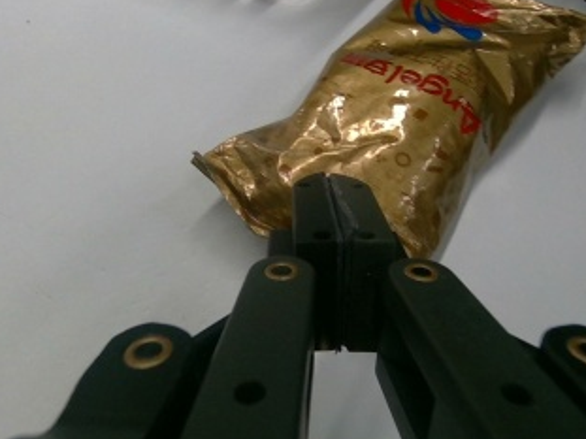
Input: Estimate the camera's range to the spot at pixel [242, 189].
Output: 14.3 centimeters
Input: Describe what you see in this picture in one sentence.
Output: A shiny gold packet with red lettering lies on a plain white surface, with the dark fingers of my gripper in front of it.
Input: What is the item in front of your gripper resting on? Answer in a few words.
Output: On a white surface
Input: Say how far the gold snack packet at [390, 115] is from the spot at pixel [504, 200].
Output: 6.8 centimeters
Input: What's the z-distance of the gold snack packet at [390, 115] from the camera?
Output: 15.1 centimeters
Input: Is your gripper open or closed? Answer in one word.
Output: Closed
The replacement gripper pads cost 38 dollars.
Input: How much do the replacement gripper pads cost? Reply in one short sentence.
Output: The replacement gripper pads cost 38 dollars.
